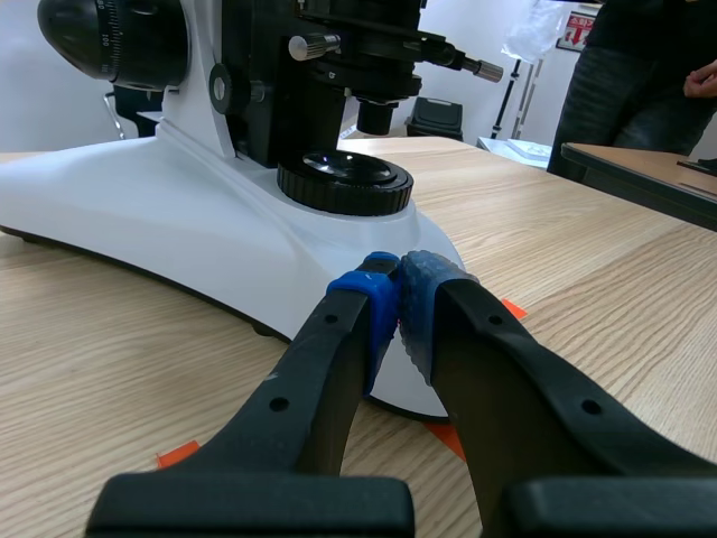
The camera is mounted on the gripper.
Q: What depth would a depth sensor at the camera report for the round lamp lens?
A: 0.191 m.
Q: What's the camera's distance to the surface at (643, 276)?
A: 0.375 m.
